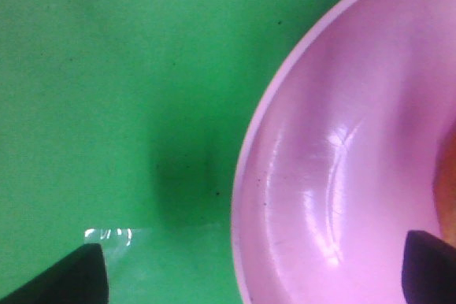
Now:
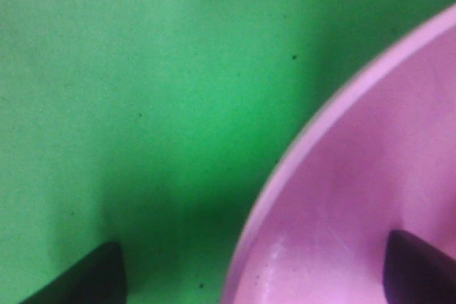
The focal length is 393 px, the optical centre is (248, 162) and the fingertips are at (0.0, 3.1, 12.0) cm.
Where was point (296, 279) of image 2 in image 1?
[286, 185]
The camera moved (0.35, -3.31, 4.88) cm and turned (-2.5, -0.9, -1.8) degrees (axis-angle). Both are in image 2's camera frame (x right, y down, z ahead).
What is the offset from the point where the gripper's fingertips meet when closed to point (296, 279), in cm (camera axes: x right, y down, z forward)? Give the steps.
Same point in image 1: (286, 185)
Lens distortion: small
With the camera's turn undone = (286, 185) rotated by (2.5, 0.9, 1.8) degrees = (292, 169)
Disparity in y = 169 - 279 = -110 px
Pixels from centre = 169 - 162 = 7 px
Depth = (focal length * move down - pixels from centre * move ahead) / disparity = (393 * (-3.31) - 7 * 4.88) / (-110) = (-1300.83 - 34.16) / (-110) = -1334.99 / (-110) = 12.1 cm
Right of the camera = (x - centre x) * depth / focal length = (296 - 248) * 12.1 / 393 = 1.5 cm
Down from the camera = (y - centre y) * depth / focal length = (279 - 162) * 12.1 / 393 = 3.6 cm
Offset = (right, down, depth) - fingertips = (1.5, 3.6, 12.1) - (0.0, 3.1, 12.0) = (1.5, 0.5, 0.1) cm
Would closing now pinch that exact spot? yes
